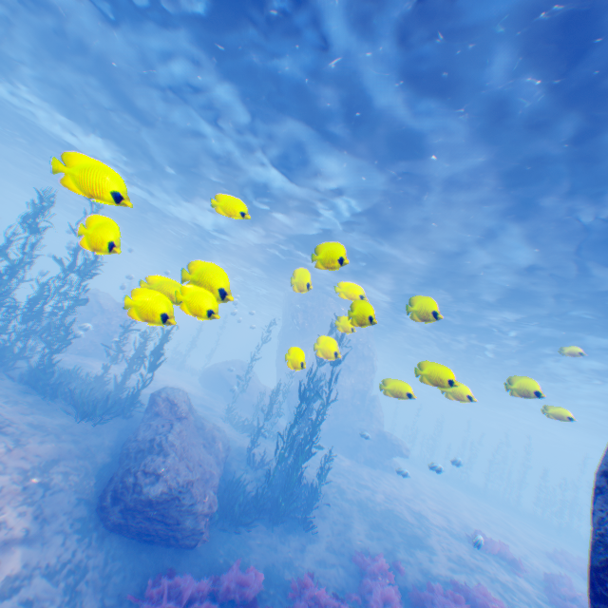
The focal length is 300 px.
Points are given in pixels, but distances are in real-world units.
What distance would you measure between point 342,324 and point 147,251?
150ft

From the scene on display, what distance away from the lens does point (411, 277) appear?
63.0 feet

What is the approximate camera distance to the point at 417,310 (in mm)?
5219

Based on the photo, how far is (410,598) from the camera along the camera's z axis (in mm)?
9836

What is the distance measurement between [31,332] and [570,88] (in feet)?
65.1

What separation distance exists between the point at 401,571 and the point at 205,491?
7.75 meters

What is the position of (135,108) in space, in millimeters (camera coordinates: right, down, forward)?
(-7874, -9116, 14195)

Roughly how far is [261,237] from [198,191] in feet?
17.6

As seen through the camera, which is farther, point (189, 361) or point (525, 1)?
point (189, 361)

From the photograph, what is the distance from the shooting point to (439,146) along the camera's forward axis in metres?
9.80

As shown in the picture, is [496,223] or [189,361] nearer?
[496,223]

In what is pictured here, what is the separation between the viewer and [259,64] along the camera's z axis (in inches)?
377

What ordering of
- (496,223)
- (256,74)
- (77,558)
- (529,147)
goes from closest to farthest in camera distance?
1. (77,558)
2. (529,147)
3. (256,74)
4. (496,223)

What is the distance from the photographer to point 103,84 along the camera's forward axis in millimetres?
13453

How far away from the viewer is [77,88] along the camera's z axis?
14.5m

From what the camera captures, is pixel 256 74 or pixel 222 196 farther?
pixel 256 74

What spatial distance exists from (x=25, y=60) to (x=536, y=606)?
31355mm

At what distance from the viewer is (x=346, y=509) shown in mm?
14586

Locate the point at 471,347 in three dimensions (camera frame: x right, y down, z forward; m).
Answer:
(15.06, 3.88, 27.30)

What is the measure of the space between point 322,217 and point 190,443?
41.1 ft

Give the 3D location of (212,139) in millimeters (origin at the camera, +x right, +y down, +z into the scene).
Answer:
(-4238, -7620, 14055)

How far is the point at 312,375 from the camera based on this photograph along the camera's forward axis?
12703mm

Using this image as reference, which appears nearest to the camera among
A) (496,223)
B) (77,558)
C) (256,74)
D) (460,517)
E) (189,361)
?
(77,558)
